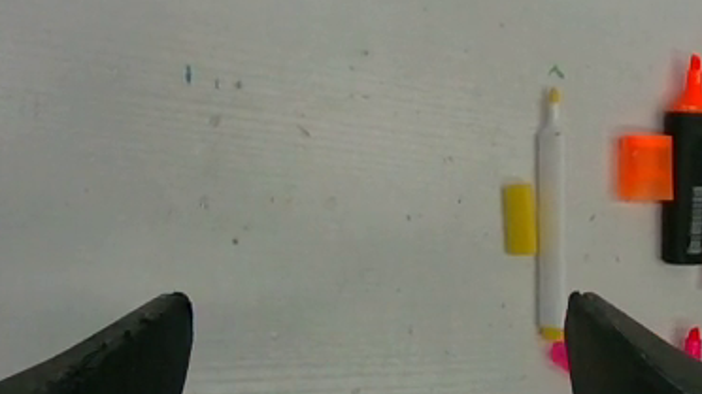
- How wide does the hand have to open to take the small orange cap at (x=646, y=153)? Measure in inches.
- about 1.0 in
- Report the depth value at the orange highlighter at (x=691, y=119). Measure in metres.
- about 0.345 m
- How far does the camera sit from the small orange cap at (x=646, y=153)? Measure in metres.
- about 0.340 m
